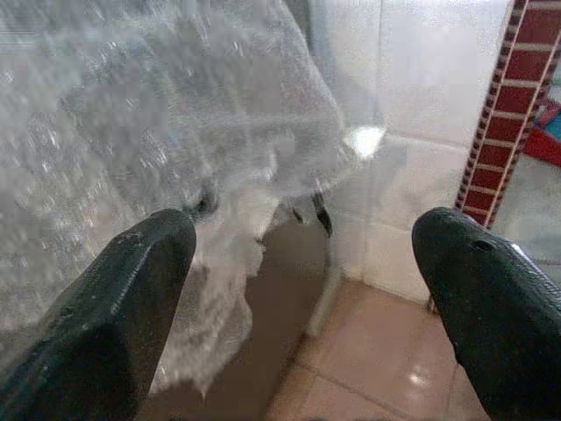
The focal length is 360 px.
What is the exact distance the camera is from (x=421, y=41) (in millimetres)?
537

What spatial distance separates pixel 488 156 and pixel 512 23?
201mm

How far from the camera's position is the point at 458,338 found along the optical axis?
0.080 metres

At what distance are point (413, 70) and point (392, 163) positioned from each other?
18.3cm

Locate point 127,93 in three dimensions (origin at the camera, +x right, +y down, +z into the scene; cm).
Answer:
(-7.4, -5.6, 17.0)

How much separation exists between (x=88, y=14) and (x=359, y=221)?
747 millimetres

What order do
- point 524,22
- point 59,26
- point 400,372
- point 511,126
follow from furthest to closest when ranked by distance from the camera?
point 400,372 > point 511,126 > point 524,22 > point 59,26

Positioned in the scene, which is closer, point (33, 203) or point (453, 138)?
point (33, 203)

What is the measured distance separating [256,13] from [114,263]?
0.681 feet

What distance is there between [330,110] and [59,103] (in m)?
0.223

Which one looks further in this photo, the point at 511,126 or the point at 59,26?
the point at 511,126

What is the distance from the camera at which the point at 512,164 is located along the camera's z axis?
0.572 meters

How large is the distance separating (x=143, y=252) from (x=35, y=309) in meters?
0.146

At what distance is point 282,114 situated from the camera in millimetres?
273

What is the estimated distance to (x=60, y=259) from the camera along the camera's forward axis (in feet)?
0.562

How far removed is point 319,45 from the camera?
2.015 ft

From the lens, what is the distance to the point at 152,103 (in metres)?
0.179

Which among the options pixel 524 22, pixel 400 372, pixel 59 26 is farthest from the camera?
pixel 400 372

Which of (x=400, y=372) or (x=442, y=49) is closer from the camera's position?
(x=442, y=49)

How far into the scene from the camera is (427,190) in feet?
2.278

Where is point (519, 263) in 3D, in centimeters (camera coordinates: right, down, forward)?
(4.6, 1.0, 6.9)

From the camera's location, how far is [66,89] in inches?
6.02

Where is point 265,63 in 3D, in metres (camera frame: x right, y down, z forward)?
(-0.012, -0.100, 0.243)
